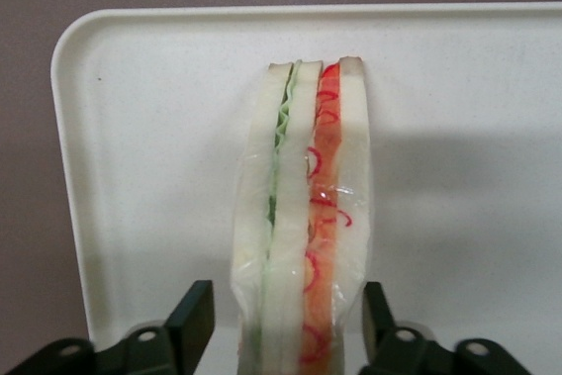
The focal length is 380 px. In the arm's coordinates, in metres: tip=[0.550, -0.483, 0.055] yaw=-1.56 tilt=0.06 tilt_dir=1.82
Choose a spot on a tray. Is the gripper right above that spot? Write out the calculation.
Tray: pixel (494, 129)
Spot straight below the gripper: (289, 296)
Gap right in the image ≈ 0.100 m
Gap up in the image ≈ 0.068 m
Image right, in the arm's axes = (cos(yaw), sin(yaw)) = (cos(-1.56), sin(-1.56)) = (0.011, -1.000)
Image up, in the arm's axes = (-sin(yaw), cos(yaw)) = (1.000, 0.011)
Move = gap right × image right + gap up × image up = 0.100 × (0.011, -1.000) + 0.068 × (1.000, 0.011) = (0.069, -0.099) m
Target = tip + move = (0.550, -0.483) + (0.069, -0.099) = (0.619, -0.582) m
Length of the move = √(0.069² + (-0.099)²) = 0.121 m
Lined up (within 0.02 m)? 0.121 ≥ 0.02, so no
